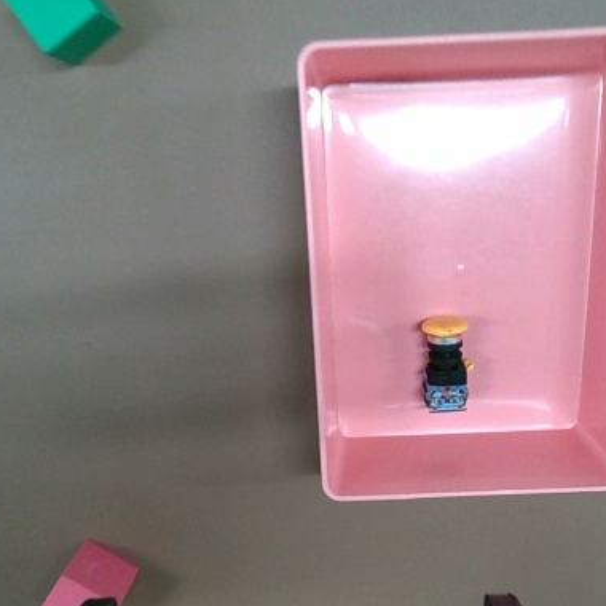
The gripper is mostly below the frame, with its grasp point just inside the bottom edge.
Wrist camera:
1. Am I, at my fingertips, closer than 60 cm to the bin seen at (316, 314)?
yes
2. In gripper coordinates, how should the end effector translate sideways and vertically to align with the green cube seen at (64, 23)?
left: 17.9 cm, then up: 27.5 cm
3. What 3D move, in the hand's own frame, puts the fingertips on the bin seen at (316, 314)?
left: 0.5 cm, then up: 7.4 cm, then forward: 28.2 cm
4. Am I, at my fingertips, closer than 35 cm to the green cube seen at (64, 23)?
no
